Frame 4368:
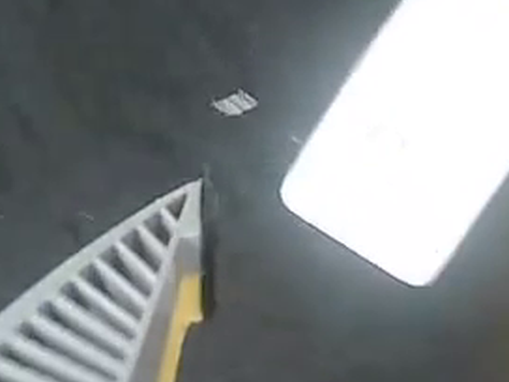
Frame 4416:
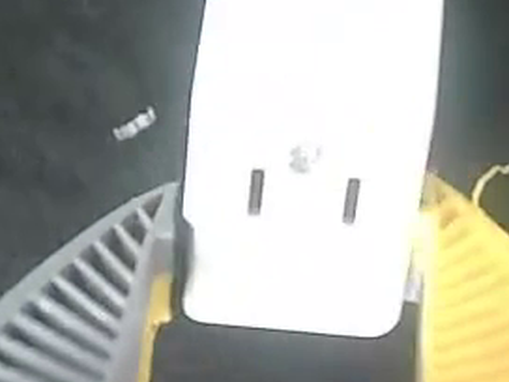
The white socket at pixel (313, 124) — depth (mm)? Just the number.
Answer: 113
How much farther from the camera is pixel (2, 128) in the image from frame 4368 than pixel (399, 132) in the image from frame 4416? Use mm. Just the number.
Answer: 65
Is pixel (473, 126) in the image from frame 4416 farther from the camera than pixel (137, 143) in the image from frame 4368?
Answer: No.
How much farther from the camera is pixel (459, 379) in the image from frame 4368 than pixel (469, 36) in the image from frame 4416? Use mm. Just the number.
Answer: 54
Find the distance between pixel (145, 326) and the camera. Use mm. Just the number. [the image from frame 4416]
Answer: 102
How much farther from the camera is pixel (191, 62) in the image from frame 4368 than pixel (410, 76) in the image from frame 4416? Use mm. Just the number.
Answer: 52
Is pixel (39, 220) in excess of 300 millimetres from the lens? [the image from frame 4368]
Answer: No.
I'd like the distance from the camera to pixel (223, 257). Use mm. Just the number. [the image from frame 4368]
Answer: 176
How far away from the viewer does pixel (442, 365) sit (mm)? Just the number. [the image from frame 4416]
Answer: 95
